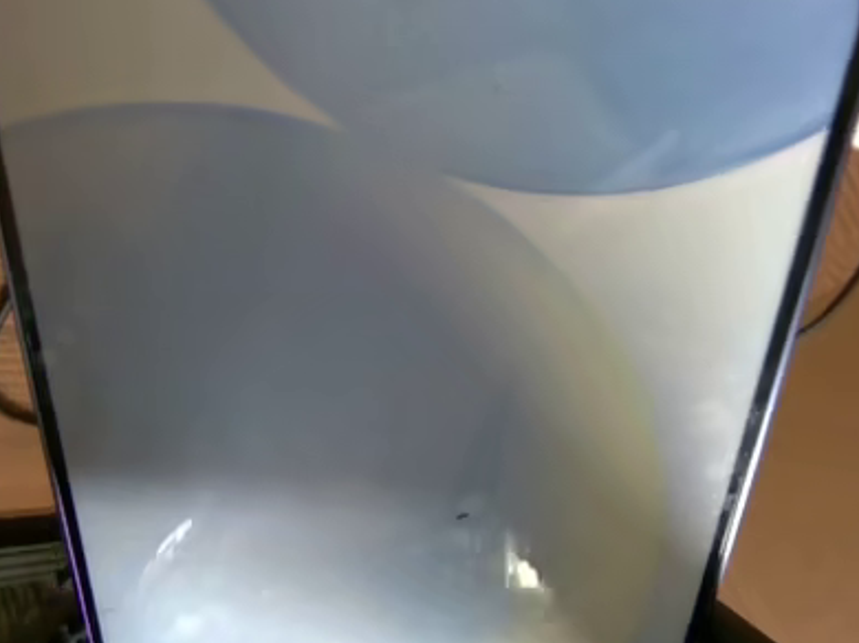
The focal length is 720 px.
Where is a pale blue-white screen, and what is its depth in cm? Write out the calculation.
Position in the image: (390, 386)
Edge pixels: (36, 385), (778, 385)
Size in pixels = 778 - 36 = 742 px
True size: about 7.6 cm
Depth = focal length * true size / size in pixels = 720 * 7.6 / 742 = 7.4 cm
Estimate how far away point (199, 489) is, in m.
0.078
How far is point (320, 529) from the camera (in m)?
0.080
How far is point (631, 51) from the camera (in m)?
0.059
